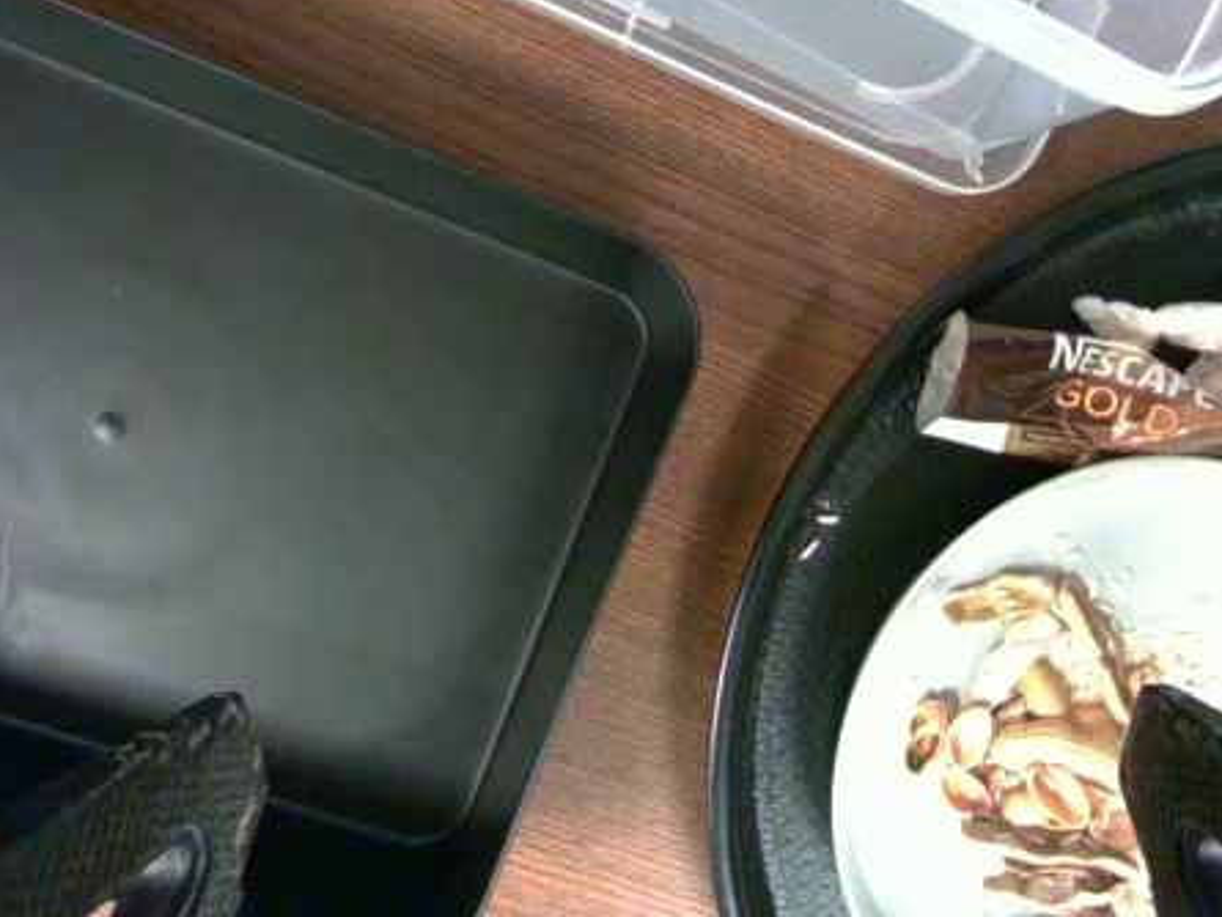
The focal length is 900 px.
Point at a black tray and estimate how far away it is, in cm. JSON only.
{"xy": [254, 382], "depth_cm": 23.8}
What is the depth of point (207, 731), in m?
0.086
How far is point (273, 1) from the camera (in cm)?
23.5
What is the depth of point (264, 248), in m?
0.236
